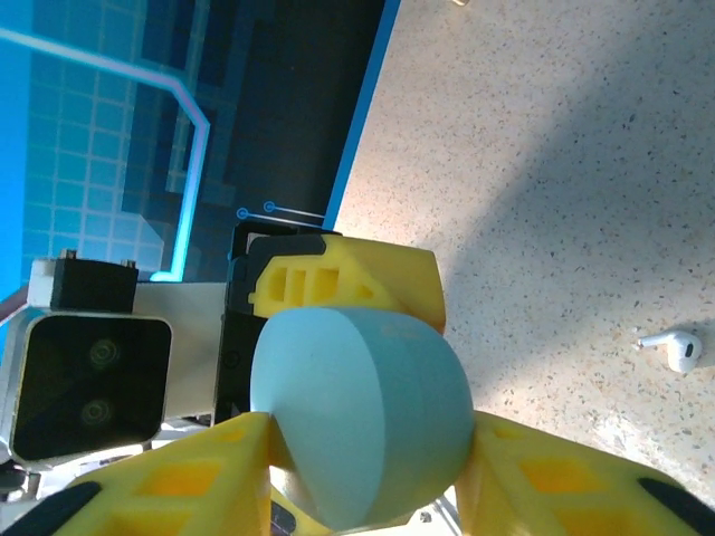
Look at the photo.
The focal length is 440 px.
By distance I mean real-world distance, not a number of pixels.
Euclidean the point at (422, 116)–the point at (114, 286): 43.6 cm
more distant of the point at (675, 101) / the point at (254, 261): the point at (675, 101)
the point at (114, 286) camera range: 14.3 cm
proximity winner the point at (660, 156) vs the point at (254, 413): the point at (254, 413)
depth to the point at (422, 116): 50.6 cm
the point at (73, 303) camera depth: 13.5 cm
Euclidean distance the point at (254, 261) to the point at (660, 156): 26.9 cm
